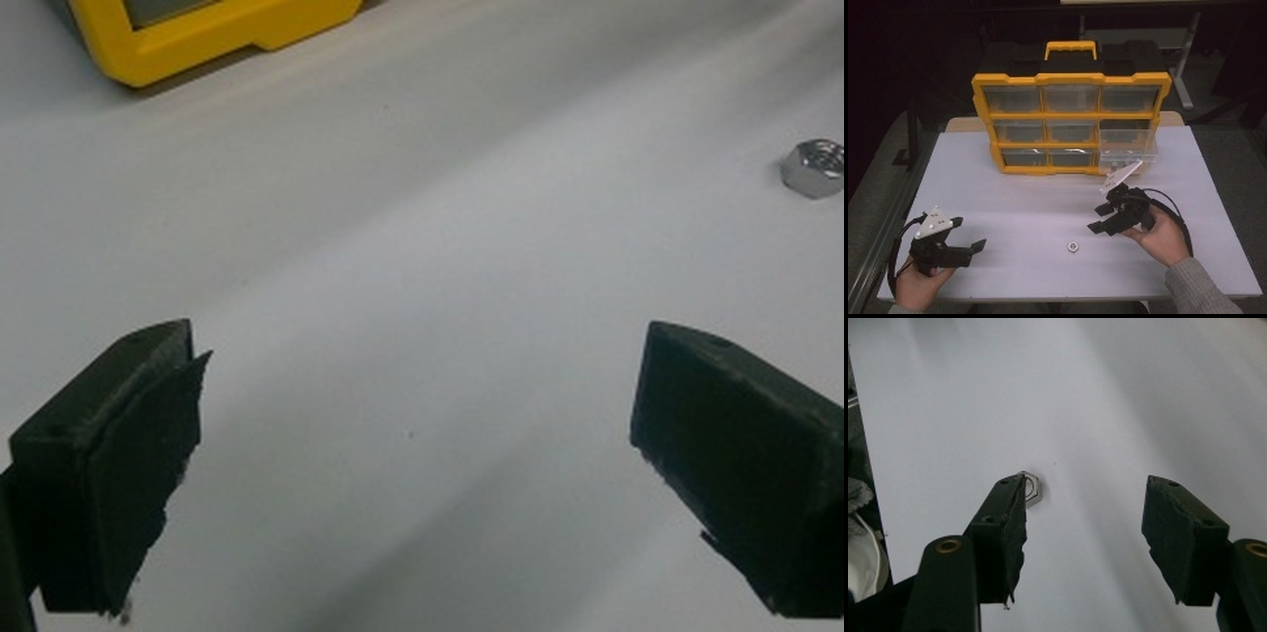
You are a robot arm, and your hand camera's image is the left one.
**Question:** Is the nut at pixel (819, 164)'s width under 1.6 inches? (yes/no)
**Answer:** Yes.

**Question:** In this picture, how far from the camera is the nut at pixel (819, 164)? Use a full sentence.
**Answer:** The distance between the lens and the nut at pixel (819, 164) is 8.8 inches.

